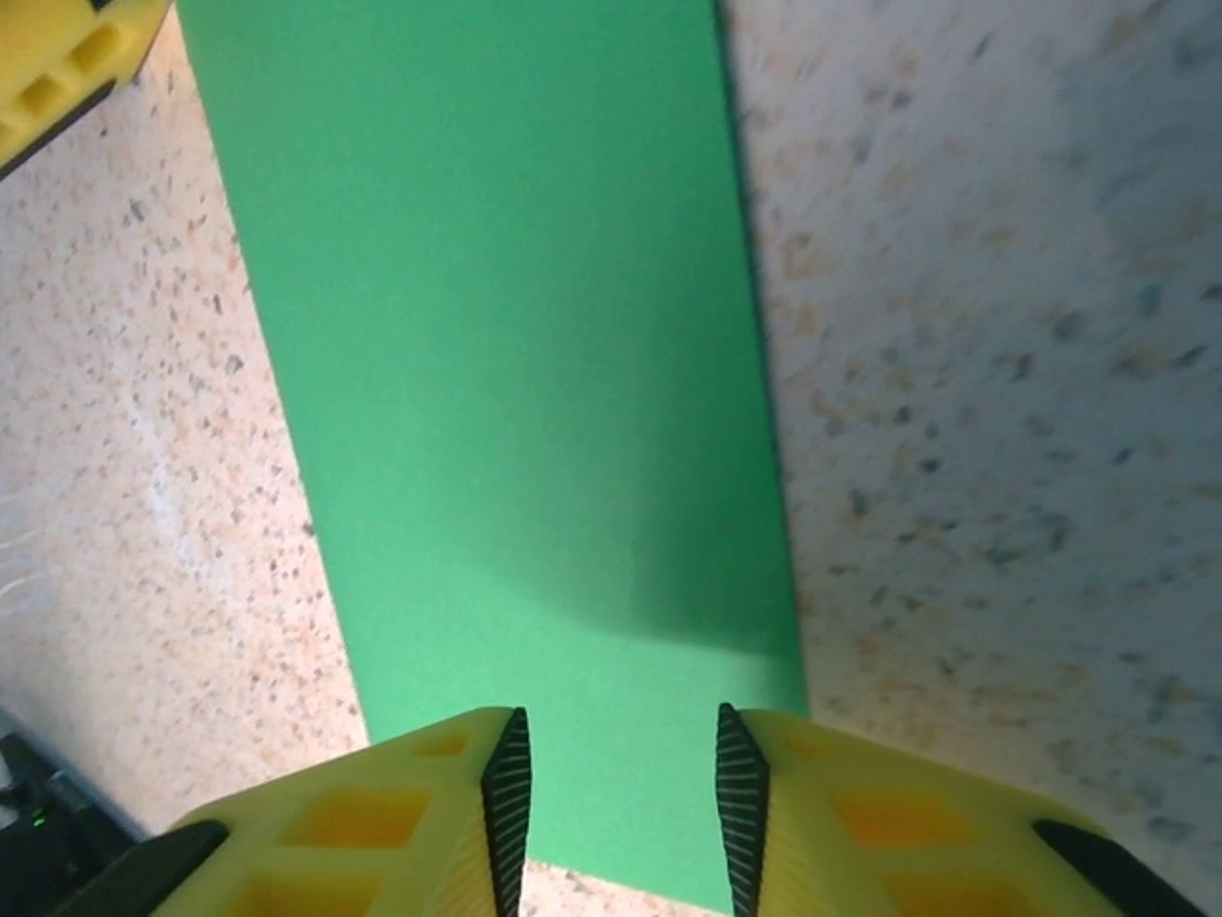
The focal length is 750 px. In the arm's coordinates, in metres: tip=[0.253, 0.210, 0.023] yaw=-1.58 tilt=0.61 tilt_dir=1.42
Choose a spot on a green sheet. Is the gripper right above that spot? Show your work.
Green sheet: at (485, 190)
Where the gripper would land: (692, 673)
Offset right in the picture ≈ -0.033 m
Offset up in the picture ≈ 0.065 m
Picture right, in the arm's axes = (cos(yaw), sin(yaw)) = (cos(-1.58), sin(-1.58)) = (-0.009, -1.000)
Picture up, in the arm's axes = (-sin(yaw), cos(yaw)) = (1.000, -0.009)
Move = offset right × picture right + offset up × picture up = -0.033 × (-0.009, -1.000) + 0.065 × (1.000, -0.009) = (0.065, 0.032) m
New position = tip + move = (0.253, 0.210) + (0.065, 0.032) = (0.318, 0.242) m
Distance to move = √(0.065² + 0.032²) = 0.072 m
Lined up (within 0.02 m)? 0.072 ≥ 0.02, so no
